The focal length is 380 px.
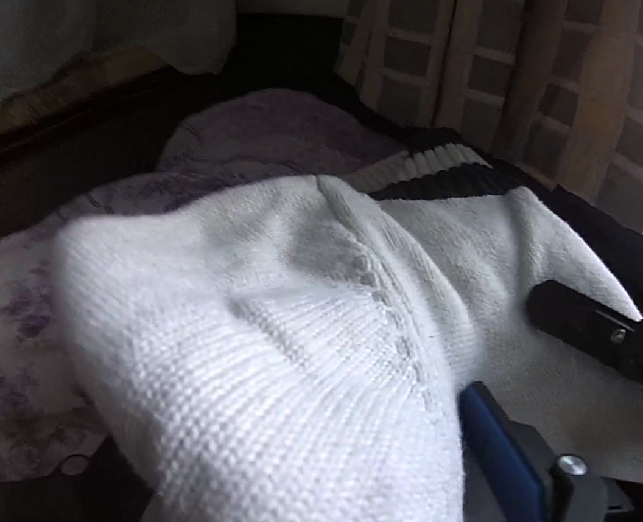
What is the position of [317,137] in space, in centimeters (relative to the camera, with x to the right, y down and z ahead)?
(-0.3, -10.6, 30.8)

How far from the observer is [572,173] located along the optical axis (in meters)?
0.23

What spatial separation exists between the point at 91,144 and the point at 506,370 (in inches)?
18.10

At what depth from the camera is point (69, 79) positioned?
0.33 m

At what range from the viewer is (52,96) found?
0.32 metres

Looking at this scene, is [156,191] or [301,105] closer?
[156,191]

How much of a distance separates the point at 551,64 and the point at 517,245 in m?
0.20

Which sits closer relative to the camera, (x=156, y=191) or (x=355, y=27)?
(x=156, y=191)

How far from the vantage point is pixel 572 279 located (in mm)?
118

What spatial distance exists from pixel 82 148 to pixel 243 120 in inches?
8.56

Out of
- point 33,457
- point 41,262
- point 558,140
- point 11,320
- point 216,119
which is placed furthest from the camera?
point 216,119

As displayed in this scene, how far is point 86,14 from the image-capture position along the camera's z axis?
0.30 m

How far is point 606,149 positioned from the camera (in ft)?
0.64

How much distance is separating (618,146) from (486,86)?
106 mm

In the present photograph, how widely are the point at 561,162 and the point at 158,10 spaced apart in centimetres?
46.9

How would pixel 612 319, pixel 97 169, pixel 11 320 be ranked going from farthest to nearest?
pixel 97 169 > pixel 11 320 > pixel 612 319

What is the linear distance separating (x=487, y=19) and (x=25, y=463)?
39.5 cm

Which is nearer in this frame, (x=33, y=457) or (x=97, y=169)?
(x=33, y=457)

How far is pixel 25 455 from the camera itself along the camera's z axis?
0.13 m

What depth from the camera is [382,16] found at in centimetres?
25.0

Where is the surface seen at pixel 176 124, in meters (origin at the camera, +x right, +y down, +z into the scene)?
(-0.181, -0.174, 0.424)

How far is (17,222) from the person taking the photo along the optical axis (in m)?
0.32

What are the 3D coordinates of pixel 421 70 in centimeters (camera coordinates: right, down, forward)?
(7.6, -14.9, 25.6)
